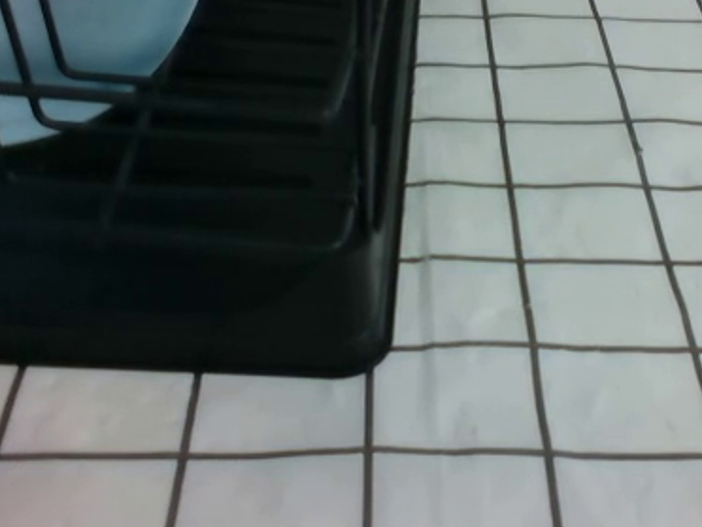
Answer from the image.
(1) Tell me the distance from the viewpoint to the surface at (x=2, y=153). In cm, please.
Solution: 40.2 centimeters
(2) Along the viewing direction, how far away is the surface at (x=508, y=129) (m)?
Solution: 0.458 meters
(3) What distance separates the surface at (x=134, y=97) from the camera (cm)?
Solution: 35.9 centimeters
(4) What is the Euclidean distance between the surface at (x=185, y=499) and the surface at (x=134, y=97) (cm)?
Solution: 12.4 centimeters
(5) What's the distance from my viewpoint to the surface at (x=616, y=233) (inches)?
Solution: 16.2 inches
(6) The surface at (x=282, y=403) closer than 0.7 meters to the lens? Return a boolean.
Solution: True
